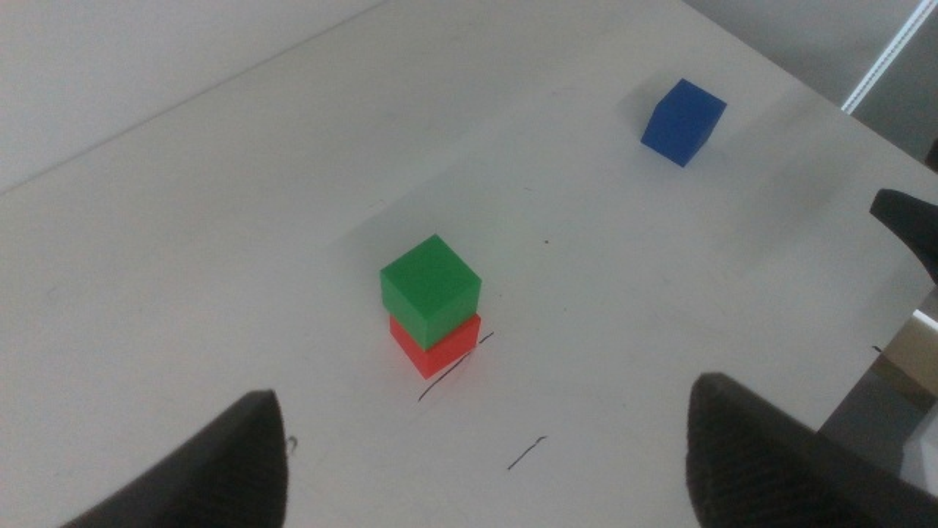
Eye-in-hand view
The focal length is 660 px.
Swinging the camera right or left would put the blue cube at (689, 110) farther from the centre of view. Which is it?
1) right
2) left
2
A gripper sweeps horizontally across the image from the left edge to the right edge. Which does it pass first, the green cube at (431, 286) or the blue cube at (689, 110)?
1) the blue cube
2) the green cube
2
